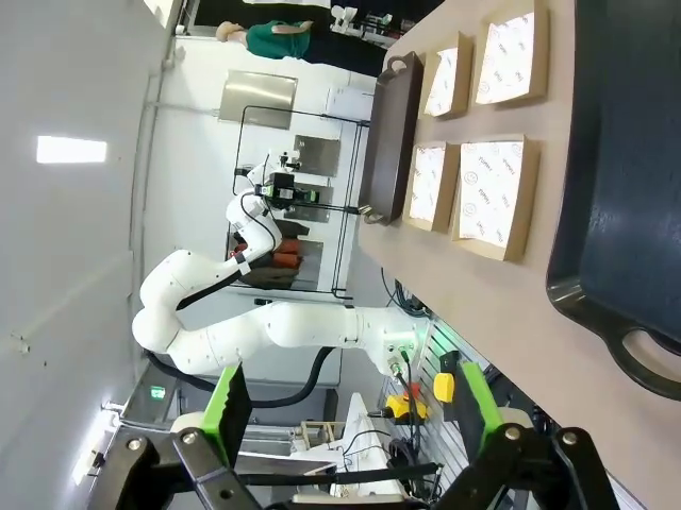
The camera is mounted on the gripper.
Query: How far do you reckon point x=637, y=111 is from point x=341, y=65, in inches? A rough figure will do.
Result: 112 inches.
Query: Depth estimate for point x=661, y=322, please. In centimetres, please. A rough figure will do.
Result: 22 centimetres.
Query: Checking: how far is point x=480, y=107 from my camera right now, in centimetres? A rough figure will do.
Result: 52 centimetres.
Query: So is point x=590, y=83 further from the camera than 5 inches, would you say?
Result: Yep.
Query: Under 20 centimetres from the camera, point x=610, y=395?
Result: Nope.
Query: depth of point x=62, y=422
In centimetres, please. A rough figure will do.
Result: 224 centimetres.
